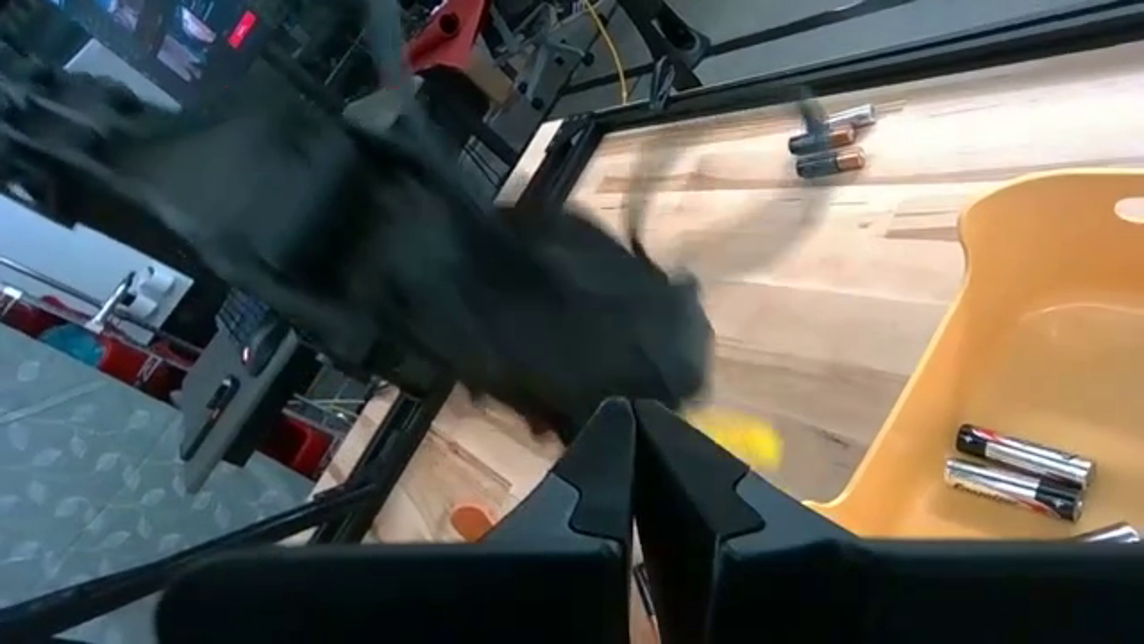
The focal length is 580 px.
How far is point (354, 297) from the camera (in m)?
0.22
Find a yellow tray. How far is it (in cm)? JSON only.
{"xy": [1030, 367], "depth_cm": 27.9}
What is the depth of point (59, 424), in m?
1.71
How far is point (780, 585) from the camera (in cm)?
4.7
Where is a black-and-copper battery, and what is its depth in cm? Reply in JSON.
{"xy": [1030, 492], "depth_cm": 24.8}
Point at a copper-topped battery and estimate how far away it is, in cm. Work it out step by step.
Position in the image: (824, 163)
Edge pixels: (796, 169), (864, 156)
Size in the image = sqrt((864 - 796)**2 + (169 - 156)**2) = 69 px
Real size ~ 5.0 cm
Depth = focal length * real size / size in the image = 580 * 5.0 / 69 = 42.0 cm
